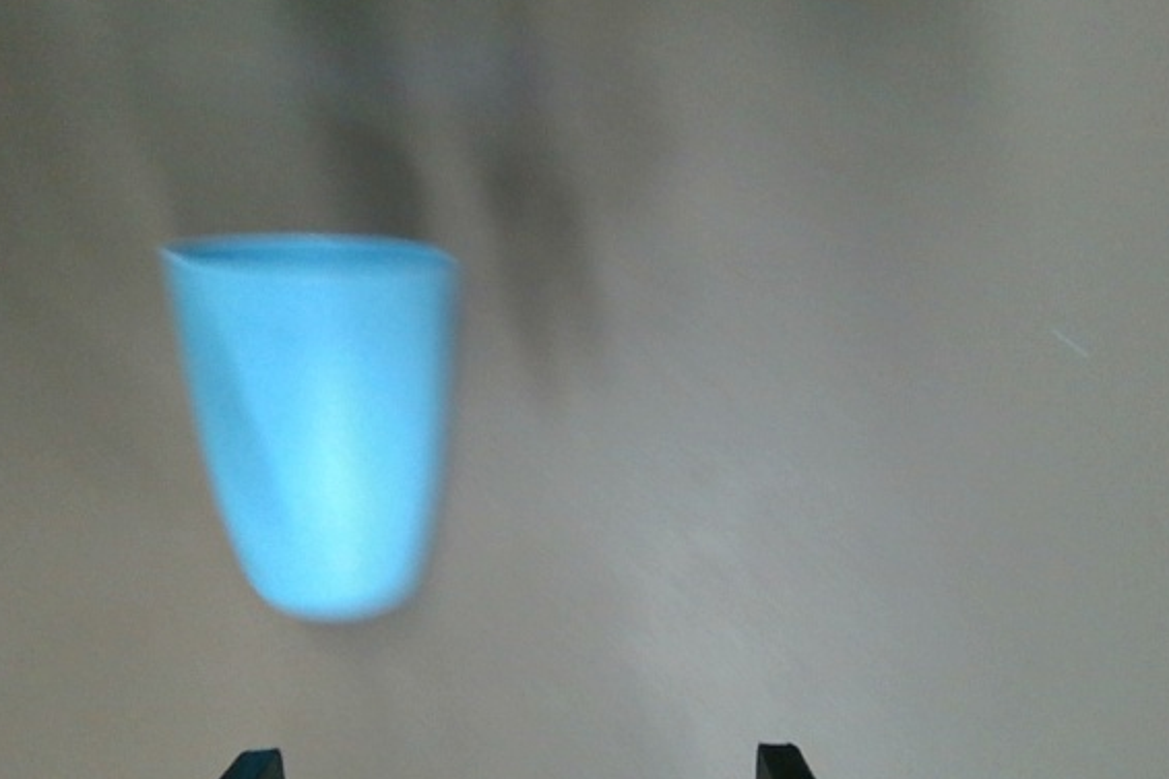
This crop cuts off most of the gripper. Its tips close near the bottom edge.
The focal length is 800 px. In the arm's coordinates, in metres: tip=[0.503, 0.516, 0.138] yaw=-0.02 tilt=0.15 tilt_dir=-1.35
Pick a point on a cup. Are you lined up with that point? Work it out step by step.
Cup: at (323, 434)
Going straight down, the gripper lands at: (528, 536)
Error right in the picture ~ -0.052 m
Error up in the picture ~ 0.055 m
Picture right, in the arm's axes = (cos(yaw), sin(yaw)) = (cos(-0.02), sin(-0.02)) = (1.000, -0.020)
Picture up, in the arm's axes = (-sin(yaw), cos(yaw)) = (0.020, 1.000)
Move = error right * picture right + error up * picture up = -0.052 * (1.000, -0.020) + 0.055 * (0.020, 1.000) = (-0.051, 0.056) m
New position = tip + move = (0.503, 0.516) + (-0.051, 0.056) = (0.452, 0.572) m
Distance to move = sqrt((-0.051)**2 + 0.056**2) = 0.076 m
Lined up (within 0.02 m)? 0.076 >= 0.02, so no
